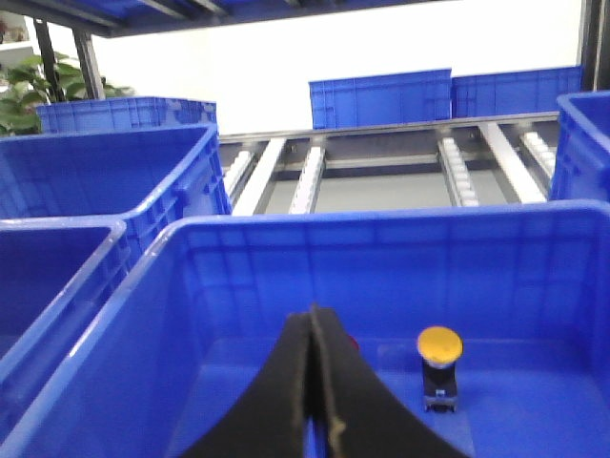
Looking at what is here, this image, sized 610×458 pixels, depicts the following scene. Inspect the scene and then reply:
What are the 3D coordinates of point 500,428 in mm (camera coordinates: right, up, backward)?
(170, -185, -416)

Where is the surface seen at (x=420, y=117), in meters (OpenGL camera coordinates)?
(0.331, 0.298, -1.380)

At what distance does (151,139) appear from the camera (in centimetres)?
78.6

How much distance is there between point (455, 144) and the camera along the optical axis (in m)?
1.04

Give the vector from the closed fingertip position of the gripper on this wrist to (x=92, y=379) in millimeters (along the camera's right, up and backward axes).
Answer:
(-155, -82, -219)

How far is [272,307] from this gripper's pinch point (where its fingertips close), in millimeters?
409

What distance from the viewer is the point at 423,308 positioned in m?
0.49

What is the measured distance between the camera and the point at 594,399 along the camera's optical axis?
16.84 inches

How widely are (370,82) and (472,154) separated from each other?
0.44 m

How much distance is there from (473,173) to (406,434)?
944 millimetres

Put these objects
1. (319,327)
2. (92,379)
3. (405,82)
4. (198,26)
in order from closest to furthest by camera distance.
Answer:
(319,327), (92,379), (405,82), (198,26)

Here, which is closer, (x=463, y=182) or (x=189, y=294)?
(x=189, y=294)

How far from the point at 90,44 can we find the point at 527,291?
1.94m

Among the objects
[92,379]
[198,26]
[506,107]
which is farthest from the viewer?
[198,26]

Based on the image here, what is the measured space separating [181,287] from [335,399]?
429 mm

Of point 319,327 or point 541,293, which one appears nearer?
point 319,327

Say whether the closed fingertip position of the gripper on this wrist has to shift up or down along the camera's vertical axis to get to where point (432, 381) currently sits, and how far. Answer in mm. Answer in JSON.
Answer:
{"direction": "down", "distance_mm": 115}

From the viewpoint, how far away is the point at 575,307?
467mm

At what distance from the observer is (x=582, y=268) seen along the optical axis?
0.44 meters

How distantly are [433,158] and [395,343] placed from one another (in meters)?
0.65

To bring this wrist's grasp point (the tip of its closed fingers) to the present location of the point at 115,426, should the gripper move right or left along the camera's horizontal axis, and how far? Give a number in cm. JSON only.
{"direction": "left", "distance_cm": 14.7}

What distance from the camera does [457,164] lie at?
0.95 m

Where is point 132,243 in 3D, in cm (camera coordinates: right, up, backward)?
(-18.9, -2.7, -50.4)

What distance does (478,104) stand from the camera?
1619 millimetres

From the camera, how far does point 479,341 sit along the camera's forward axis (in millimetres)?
503

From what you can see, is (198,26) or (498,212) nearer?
(498,212)

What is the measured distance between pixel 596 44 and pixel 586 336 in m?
1.47
